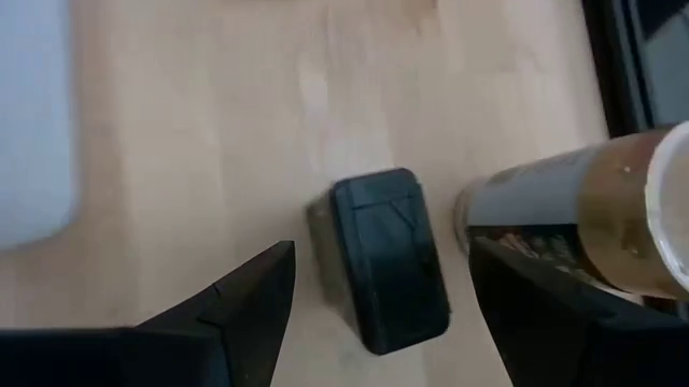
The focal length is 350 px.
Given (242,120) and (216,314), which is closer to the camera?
(216,314)

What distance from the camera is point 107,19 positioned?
178mm

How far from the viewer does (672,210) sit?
0.10 meters

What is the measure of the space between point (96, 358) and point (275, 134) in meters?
0.16

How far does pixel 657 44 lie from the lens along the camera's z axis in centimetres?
23.0

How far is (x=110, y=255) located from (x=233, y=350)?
0.14 m

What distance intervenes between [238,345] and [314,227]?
123 millimetres

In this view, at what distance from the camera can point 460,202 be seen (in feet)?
0.66

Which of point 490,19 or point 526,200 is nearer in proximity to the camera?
point 526,200

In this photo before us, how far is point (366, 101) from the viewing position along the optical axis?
0.662 feet

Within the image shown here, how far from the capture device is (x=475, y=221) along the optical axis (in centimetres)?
18.3

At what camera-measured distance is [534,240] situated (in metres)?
0.14

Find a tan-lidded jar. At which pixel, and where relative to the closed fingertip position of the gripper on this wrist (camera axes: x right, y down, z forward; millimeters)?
[603, 215], offset (72, -12, 2)

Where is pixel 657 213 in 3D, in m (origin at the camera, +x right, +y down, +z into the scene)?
(0.090, 0.005, 0.100)

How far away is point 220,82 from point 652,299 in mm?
294

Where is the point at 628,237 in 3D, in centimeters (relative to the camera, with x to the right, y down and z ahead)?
(8.5, 1.2, 10.4)

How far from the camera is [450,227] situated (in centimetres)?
20.4

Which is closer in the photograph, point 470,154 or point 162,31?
point 162,31
